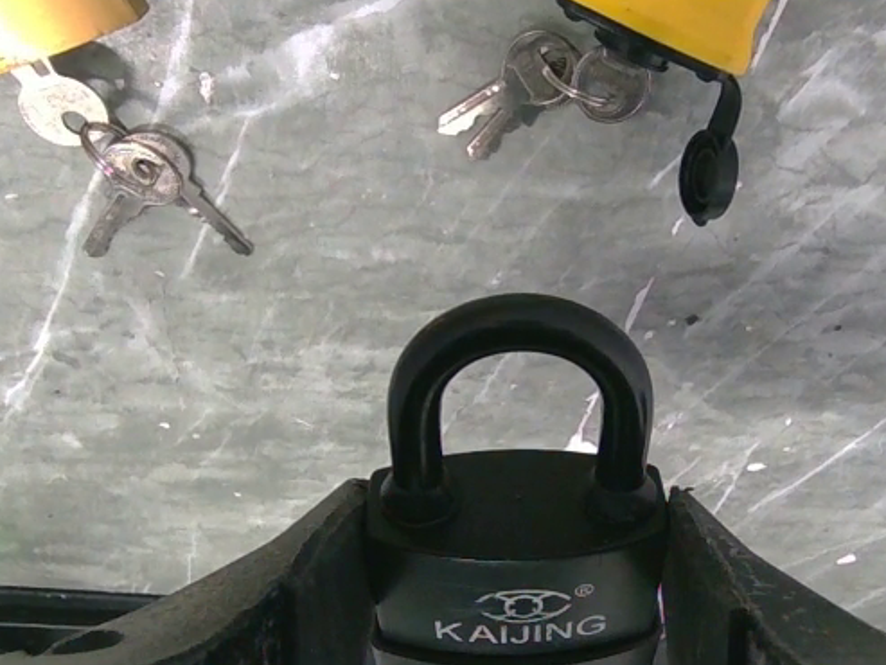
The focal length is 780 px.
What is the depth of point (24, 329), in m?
0.241
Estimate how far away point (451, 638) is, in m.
0.133
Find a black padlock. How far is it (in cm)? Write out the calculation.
Location: (514, 531)
Endpoints: (371, 500), (664, 500)
Size in pixels = 664 - 371 = 293 px
True size: about 5.1 cm
Depth = focal length * true size / size in pixels = 780 * 5.1 / 293 = 13.6 cm
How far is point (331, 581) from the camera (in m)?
0.107
